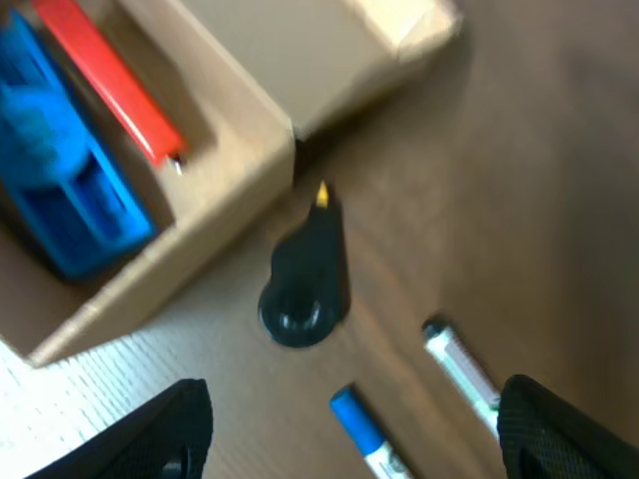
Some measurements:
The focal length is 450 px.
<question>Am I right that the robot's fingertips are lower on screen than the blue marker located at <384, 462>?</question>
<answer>Nope.</answer>
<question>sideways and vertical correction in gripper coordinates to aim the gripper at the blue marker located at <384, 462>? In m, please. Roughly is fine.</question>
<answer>Shift 0.02 metres right and 0.16 metres down.</answer>
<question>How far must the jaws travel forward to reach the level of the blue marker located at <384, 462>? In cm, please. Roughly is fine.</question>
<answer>About 12 centimetres, forward only.</answer>
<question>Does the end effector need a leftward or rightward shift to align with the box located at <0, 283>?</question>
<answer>It's left for the box located at <0, 283>.</answer>
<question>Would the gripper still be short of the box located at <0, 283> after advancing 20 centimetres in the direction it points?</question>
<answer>nope</answer>
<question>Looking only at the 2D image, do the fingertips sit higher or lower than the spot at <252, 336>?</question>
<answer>In the 2D image, the fingertips appear lower than the spot at <252, 336>.</answer>
